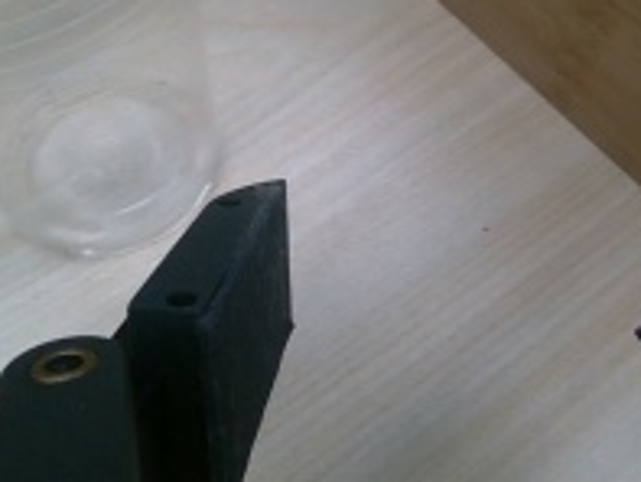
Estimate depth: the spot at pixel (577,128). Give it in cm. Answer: That's 16.2 centimeters.
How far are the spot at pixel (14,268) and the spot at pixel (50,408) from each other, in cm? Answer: About 9.8 centimeters apart.
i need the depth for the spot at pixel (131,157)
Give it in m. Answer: The depth is 0.126 meters.
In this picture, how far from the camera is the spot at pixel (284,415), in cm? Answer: The spot at pixel (284,415) sits about 13.6 centimeters away.
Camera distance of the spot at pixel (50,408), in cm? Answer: Looks like 6.5 centimeters.
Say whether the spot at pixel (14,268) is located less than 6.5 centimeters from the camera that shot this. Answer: no
